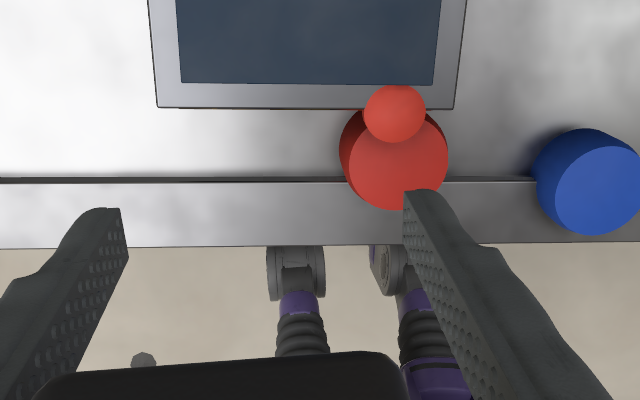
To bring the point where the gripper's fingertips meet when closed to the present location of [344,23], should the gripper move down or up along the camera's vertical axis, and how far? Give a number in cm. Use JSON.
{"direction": "up", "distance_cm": 10.1}

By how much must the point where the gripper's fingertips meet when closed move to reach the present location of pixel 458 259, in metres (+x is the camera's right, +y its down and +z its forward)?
(0.047, 0.006, -0.040)

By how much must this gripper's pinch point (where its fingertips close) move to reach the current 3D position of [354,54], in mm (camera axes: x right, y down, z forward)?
(35, -87, 144)

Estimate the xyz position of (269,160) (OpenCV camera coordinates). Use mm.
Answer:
(-35, -27, 394)

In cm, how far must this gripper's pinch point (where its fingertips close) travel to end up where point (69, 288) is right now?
6.0

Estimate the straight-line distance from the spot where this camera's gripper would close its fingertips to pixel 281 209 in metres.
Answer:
0.23

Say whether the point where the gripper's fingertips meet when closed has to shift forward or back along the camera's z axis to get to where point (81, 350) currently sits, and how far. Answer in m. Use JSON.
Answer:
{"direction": "back", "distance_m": 0.041}

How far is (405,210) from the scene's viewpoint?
16.4 centimetres

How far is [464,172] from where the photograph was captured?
40.9cm

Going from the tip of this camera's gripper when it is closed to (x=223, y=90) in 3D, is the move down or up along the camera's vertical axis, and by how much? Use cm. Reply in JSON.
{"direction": "up", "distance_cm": 6.8}

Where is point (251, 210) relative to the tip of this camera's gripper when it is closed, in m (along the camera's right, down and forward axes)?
(-0.031, 0.000, 0.227)

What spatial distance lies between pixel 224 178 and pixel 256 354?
1.17 m

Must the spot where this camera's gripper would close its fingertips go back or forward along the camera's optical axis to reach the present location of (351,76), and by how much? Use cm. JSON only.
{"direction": "forward", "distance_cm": 14.8}

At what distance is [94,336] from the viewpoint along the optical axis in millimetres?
1420

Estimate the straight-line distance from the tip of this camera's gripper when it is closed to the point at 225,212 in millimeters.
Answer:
231

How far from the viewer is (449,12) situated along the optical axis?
30.8 cm

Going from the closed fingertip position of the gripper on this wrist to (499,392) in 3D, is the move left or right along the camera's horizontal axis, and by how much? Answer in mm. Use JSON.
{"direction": "right", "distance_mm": 46}

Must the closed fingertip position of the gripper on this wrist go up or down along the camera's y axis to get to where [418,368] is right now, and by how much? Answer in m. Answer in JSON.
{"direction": "down", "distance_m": 0.216}

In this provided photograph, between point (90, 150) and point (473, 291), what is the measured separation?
328 mm

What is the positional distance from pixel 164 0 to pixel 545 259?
4.381 feet
